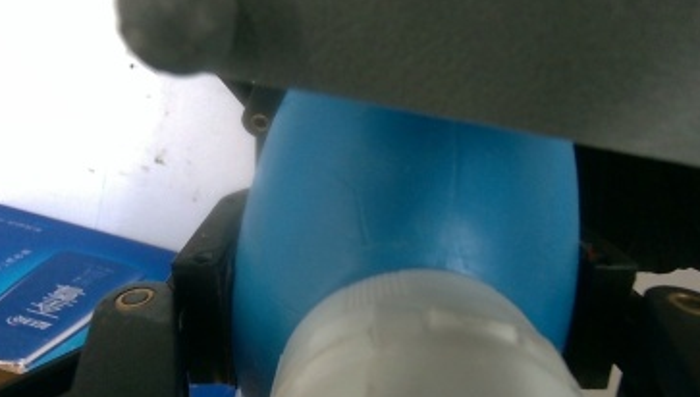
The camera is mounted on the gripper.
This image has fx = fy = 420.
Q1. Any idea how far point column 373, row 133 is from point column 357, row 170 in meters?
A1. 0.006 metres

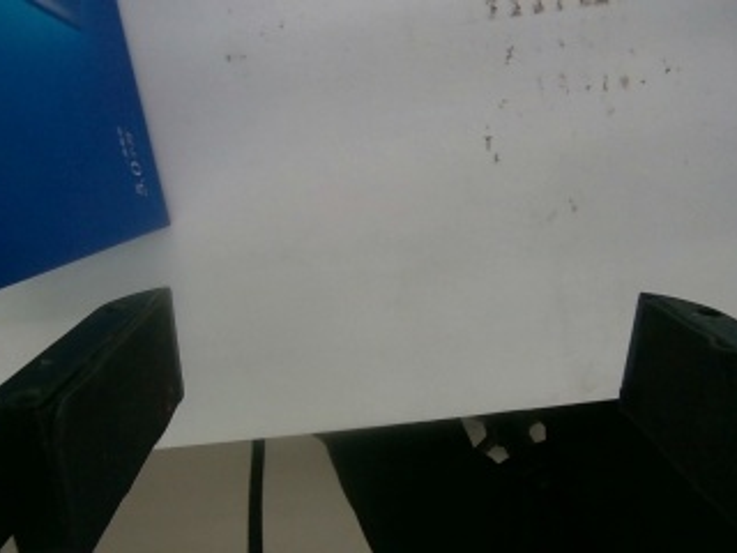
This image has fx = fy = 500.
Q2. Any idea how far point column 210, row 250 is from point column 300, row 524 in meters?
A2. 0.980 metres

